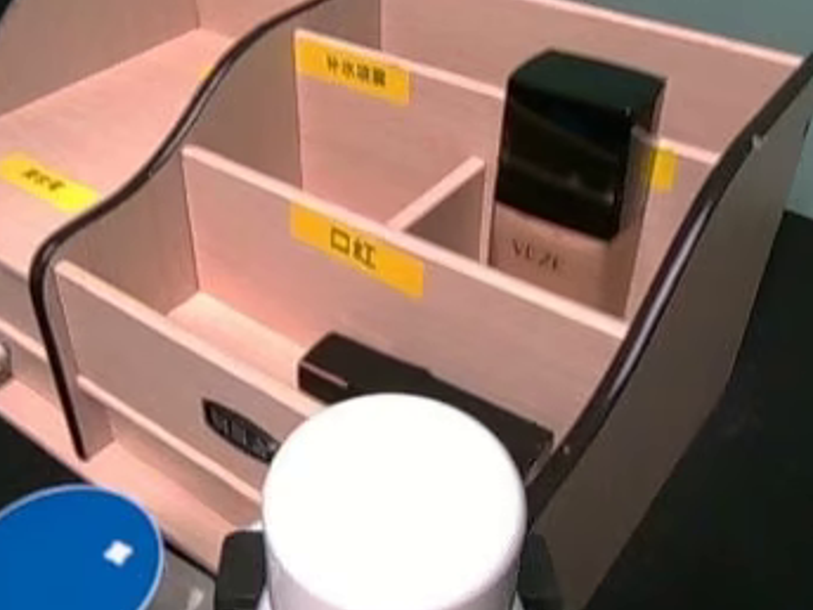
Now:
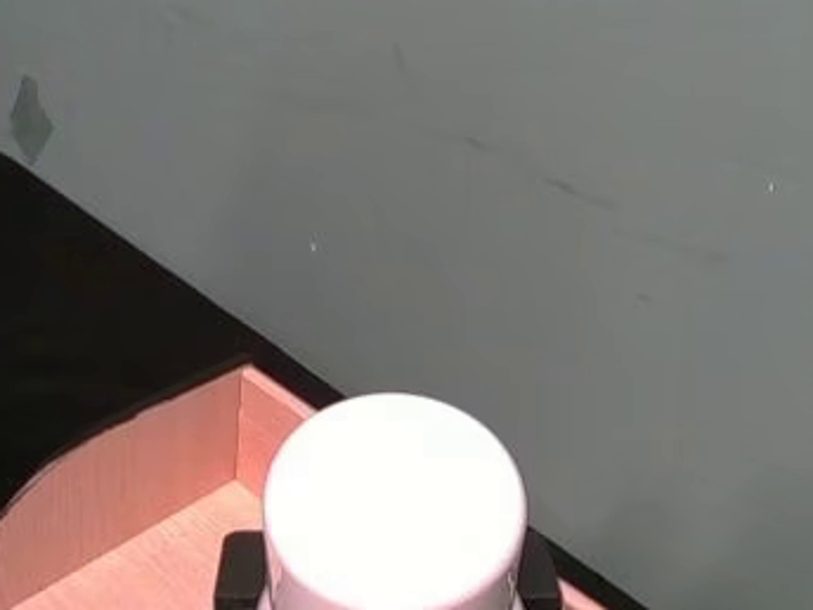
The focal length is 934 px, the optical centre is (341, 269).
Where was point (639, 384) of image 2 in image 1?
out of view
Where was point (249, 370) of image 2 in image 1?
out of view
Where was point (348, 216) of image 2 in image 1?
out of view
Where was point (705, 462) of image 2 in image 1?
out of view
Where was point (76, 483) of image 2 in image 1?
out of view
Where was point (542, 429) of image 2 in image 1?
hidden
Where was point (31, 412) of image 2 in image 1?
hidden
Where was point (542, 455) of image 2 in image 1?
hidden
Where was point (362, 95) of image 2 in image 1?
out of view
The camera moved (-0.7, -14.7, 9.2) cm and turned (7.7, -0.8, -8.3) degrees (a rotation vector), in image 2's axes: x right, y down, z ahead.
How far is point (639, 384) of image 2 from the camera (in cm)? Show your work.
Same point in image 1: out of view, so can't triangulate
Depth by eye: about 42.0 cm
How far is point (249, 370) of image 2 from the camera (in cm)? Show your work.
Same point in image 1: out of view, so can't triangulate
Depth by eye: about 34.6 cm
